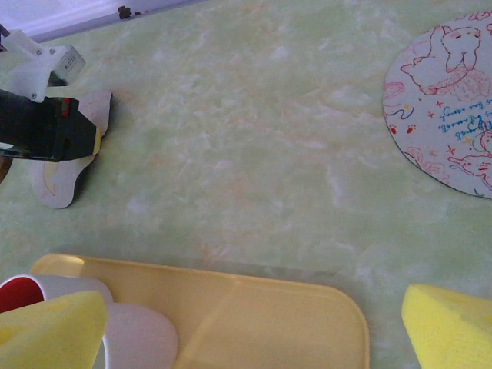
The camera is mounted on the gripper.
With the least rotation, the arm should get the printed coaster seen at 447,115 off the edge of the image. Should the camera yaw right or left?
Left.
If the wrist turned the camera away from the printed coaster seen at 447,115, would it be turning left or right?
Left.
